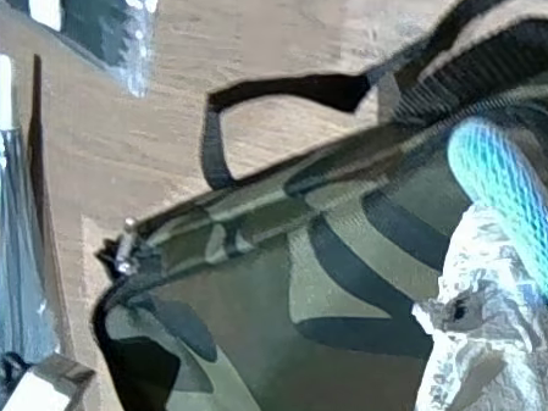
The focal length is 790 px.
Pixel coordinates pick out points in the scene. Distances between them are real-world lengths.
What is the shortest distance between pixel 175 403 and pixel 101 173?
0.39m

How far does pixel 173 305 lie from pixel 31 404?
0.259 feet

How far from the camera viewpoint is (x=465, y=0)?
483 millimetres

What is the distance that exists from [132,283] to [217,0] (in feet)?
0.97

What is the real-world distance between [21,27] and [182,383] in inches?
20.07

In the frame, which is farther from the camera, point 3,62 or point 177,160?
point 3,62

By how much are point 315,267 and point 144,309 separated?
0.13 m

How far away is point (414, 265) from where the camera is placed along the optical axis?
0.29 meters

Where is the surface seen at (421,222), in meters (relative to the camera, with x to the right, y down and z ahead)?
(0.053, 0.006, 0.281)

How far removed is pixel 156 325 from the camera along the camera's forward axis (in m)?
0.42

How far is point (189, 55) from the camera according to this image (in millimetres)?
676

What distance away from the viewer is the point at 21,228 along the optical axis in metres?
0.84

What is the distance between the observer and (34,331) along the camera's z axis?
86.8 centimetres

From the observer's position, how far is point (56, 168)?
33.00 inches

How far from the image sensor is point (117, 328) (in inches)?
17.55

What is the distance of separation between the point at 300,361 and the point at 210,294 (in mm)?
55

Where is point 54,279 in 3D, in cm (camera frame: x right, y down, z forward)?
(-21.1, 7.7, 85.3)

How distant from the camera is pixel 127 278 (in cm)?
43.0

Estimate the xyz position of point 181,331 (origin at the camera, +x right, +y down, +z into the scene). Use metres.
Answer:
(-0.044, 0.063, 0.410)
